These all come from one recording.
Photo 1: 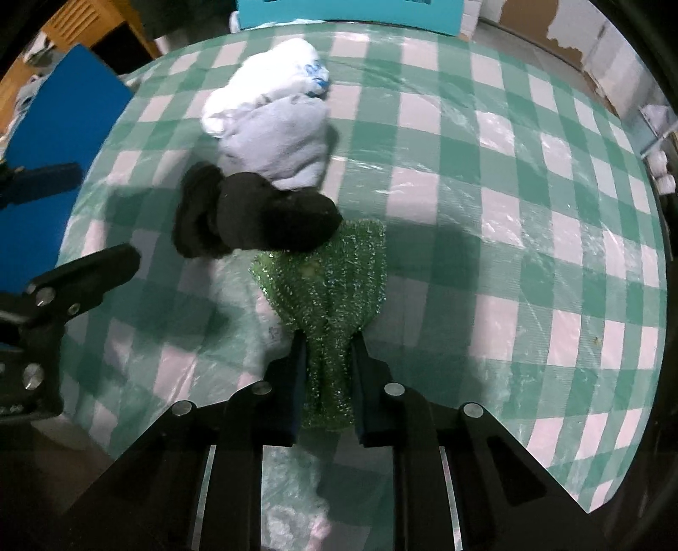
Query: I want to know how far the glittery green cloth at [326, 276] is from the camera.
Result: 11.7 cm
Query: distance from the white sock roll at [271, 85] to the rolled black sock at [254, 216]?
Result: 9.7 cm
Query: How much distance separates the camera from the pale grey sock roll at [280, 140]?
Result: 11.2 cm
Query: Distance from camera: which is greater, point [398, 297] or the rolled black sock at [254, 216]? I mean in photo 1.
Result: Point [398, 297]
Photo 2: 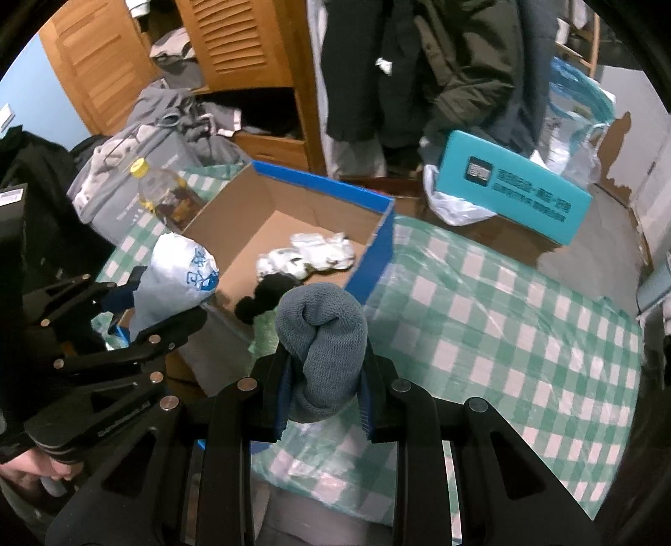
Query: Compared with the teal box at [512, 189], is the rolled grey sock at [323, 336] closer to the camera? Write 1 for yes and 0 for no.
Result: 1
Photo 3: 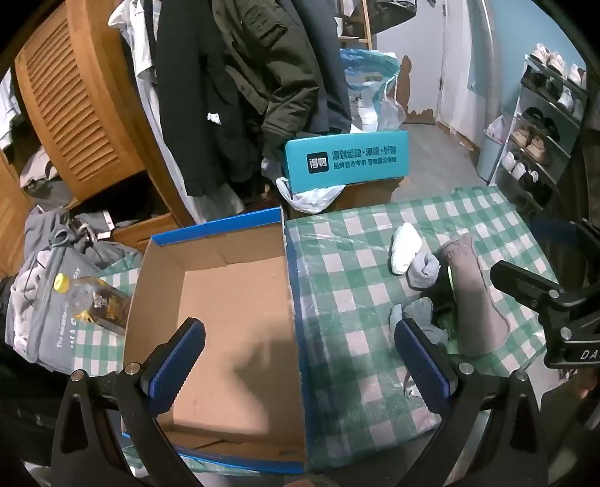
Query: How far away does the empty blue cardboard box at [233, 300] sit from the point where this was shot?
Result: 35.9 cm
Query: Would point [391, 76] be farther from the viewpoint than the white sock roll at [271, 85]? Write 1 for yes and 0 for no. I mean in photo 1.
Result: 1
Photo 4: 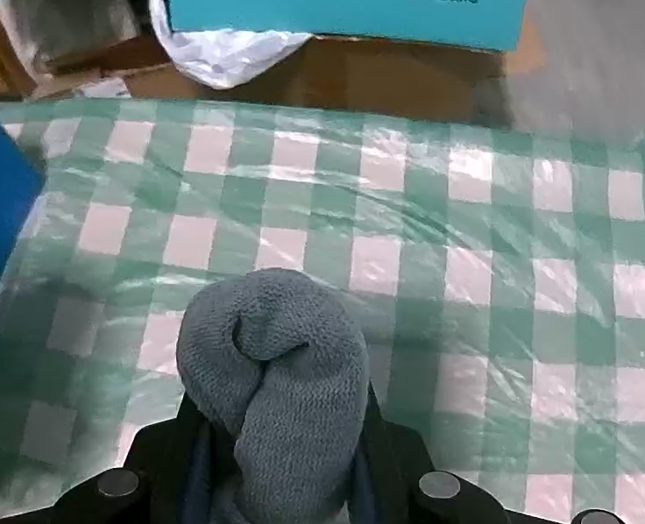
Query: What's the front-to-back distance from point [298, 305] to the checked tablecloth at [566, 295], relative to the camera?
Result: 22.7 cm
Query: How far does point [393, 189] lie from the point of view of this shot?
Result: 35.0 cm
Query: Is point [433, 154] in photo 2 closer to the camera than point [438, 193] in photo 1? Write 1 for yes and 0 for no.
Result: 0
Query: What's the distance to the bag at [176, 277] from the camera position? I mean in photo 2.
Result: 13.9 cm
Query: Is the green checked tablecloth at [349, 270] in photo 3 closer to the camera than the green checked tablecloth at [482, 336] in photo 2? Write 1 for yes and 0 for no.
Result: 0
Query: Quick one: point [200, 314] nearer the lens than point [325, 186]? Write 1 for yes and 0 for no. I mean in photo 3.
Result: 1
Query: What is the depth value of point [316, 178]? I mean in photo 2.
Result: 29.5 cm
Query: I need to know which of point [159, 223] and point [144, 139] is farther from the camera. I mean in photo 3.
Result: Point [159, 223]
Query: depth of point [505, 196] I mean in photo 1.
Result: 13.4 cm
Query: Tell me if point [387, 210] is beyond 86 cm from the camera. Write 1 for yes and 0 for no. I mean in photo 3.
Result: 0
